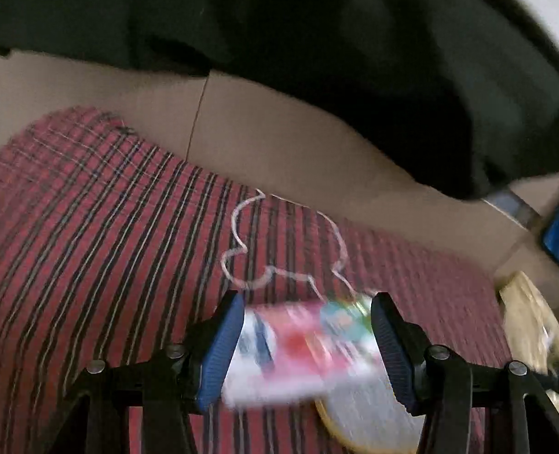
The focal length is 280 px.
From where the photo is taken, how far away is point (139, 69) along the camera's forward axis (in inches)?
7.47

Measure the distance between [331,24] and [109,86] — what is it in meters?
0.21

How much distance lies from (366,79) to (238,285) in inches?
6.65

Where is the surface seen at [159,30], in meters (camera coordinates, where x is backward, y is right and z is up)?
(-0.164, -0.097, 0.149)

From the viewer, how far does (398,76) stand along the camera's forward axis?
15.9 cm

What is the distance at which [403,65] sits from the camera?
15.3 centimetres

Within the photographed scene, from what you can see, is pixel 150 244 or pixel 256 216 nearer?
pixel 150 244

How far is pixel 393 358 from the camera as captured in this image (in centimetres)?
8.0

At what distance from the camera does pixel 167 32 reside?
6.54 inches

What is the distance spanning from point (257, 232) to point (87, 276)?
0.14m

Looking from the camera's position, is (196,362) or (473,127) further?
(473,127)

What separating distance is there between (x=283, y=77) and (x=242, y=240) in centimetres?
13.4

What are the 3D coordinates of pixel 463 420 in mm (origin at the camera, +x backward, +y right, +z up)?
(-42, 40, -44)

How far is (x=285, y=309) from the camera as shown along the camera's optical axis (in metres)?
0.16

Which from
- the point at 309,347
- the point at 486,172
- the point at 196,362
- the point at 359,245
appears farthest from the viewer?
the point at 359,245

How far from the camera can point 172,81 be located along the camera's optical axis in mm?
214

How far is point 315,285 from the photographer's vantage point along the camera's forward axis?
217 mm

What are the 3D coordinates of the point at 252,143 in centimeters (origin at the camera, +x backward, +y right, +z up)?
(-25.1, -2.5, 7.6)

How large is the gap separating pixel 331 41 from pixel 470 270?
0.33 m

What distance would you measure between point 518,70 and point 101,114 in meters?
0.38

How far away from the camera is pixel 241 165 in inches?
10.50

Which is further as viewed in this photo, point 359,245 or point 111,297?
point 359,245

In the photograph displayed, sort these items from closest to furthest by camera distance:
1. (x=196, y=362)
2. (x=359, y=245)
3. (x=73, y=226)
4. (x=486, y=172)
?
(x=196, y=362)
(x=73, y=226)
(x=486, y=172)
(x=359, y=245)
